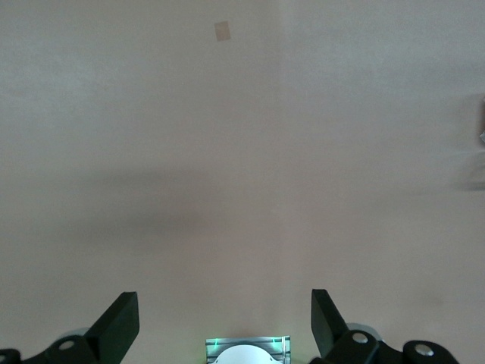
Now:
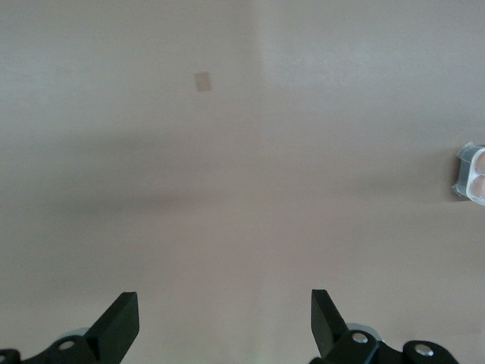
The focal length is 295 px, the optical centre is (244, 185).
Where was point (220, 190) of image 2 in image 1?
[240, 142]
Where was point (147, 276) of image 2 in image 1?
[168, 232]
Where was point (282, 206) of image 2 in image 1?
[302, 159]
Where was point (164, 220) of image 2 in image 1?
[185, 173]
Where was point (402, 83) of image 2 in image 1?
[424, 26]
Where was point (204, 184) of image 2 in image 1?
[224, 136]
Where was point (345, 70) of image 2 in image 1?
[364, 15]
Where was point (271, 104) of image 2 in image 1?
[290, 52]
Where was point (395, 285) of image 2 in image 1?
[423, 246]
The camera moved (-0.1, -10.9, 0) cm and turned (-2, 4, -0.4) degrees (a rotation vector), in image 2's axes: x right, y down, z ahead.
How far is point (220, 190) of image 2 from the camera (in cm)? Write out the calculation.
Same point in image 1: (240, 142)
Lens distortion: small
With the camera's turn undone = (240, 142) rotated by (2, -4, 0.4) degrees = (220, 131)
Disparity in y = 131 - 190 = -59 px
Pixels from centre = 131 - 185 = -54 px
Depth = (focal length × move down - pixels from centre × move ahead) / disparity = (295 × (-10.9) - (-54) × 0) / (-59) = (-3215.5 - 0) / (-59) = -3215.5 / (-59) = 54.5 cm
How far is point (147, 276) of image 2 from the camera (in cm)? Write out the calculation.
Same point in image 1: (168, 232)
Lens distortion: small
With the camera's turn undone = (168, 232) rotated by (2, -4, 0.4) degrees = (146, 222)
Disparity in y = 222 - 276 = -54 px
Pixels from centre = 222 - 185 = 37 px
Depth = (focal length × move down - pixels from centre × move ahead) / disparity = (295 × (-10.9) - 37 × 0) / (-54) = (-3215.5 - 0) / (-54) = -3215.5 / (-54) = 59.5 cm
